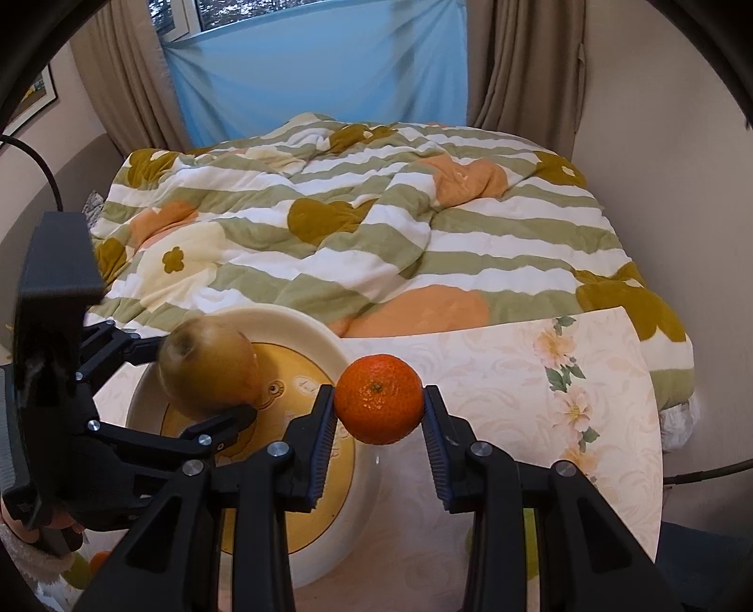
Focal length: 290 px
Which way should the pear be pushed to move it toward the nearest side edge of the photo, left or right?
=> left
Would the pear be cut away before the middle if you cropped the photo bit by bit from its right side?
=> no
